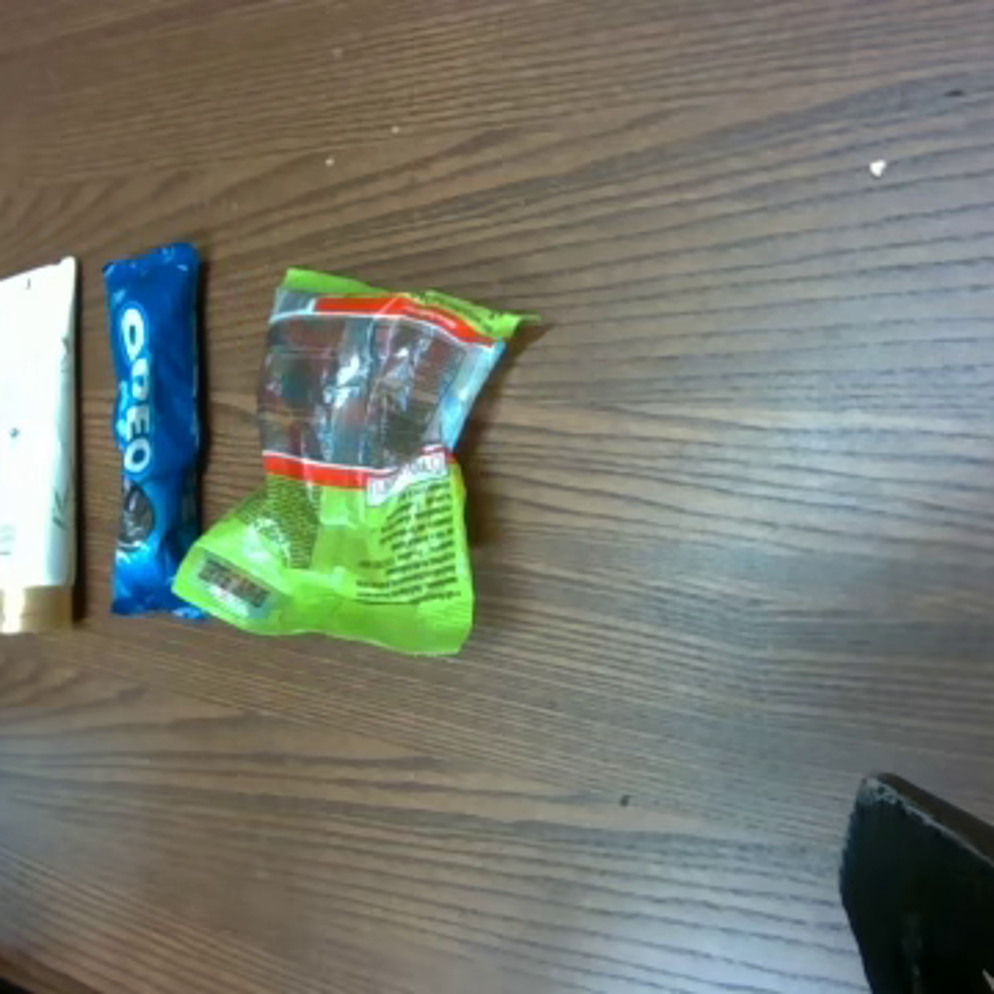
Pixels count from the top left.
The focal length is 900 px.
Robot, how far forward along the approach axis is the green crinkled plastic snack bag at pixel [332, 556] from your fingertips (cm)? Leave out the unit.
26.7

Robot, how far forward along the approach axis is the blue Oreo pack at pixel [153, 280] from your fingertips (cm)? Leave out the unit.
39.3

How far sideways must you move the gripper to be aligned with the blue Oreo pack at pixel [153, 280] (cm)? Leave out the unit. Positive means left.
13.3

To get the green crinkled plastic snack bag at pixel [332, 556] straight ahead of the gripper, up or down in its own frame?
down

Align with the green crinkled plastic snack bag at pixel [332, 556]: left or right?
left

